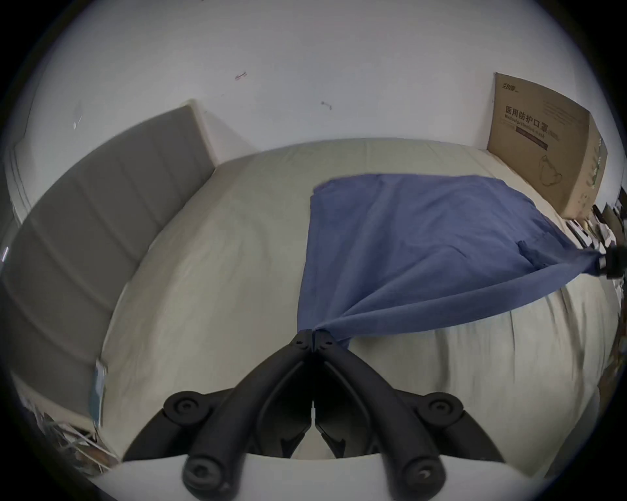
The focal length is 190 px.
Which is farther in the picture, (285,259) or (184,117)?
(184,117)

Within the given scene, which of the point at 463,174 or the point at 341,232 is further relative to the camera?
the point at 463,174

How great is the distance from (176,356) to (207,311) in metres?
0.091

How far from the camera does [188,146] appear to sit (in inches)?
22.56

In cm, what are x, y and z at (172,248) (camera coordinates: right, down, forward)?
(-35.5, -0.8, 38.1)

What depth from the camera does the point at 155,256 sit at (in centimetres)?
37.3

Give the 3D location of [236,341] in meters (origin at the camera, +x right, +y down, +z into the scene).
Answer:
(-0.102, 0.119, 0.213)

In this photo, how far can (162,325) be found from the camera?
235 millimetres

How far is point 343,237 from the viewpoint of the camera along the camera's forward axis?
29.7 centimetres

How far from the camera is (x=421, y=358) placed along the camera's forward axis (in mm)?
167

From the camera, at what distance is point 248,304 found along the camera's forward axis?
0.250 metres

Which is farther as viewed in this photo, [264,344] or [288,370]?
[264,344]

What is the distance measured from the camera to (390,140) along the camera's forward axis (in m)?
0.673

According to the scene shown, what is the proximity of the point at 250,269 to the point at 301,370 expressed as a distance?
238 millimetres

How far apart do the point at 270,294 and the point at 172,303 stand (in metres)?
0.197

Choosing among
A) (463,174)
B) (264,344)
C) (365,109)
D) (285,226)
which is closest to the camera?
(264,344)

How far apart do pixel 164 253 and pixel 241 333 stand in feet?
1.112

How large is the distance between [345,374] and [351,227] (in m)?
0.267

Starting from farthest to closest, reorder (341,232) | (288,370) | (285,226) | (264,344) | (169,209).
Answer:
(169,209)
(285,226)
(341,232)
(264,344)
(288,370)

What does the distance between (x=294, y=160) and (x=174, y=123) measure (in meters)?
0.519

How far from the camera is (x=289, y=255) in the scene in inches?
11.89

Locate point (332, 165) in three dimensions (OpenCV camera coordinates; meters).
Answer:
(0.057, -0.260, 0.523)

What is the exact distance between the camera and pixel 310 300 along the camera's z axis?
23.2 centimetres
